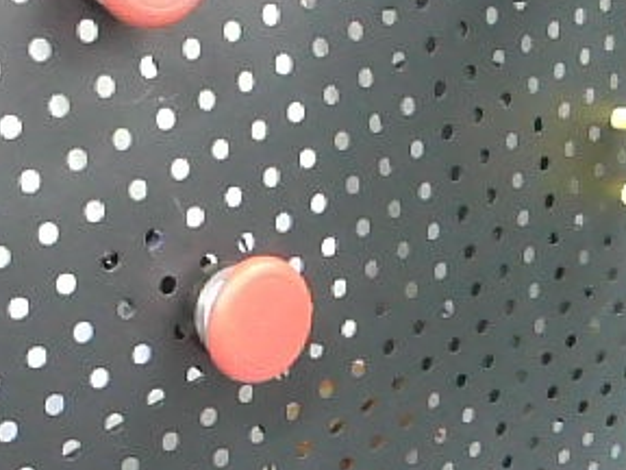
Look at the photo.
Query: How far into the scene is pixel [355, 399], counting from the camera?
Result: 0.379 meters.
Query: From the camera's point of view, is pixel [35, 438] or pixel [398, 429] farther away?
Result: Pixel [398, 429].
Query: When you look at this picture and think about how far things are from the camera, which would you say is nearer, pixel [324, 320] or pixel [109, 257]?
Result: Pixel [109, 257].
